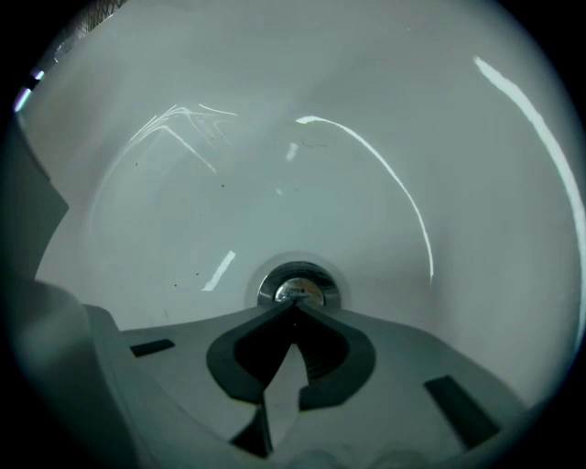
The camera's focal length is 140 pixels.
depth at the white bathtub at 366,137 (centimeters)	13.4
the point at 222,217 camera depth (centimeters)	13.4
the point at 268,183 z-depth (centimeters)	13.9
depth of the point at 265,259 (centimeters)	12.6
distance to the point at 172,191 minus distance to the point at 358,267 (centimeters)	2.3
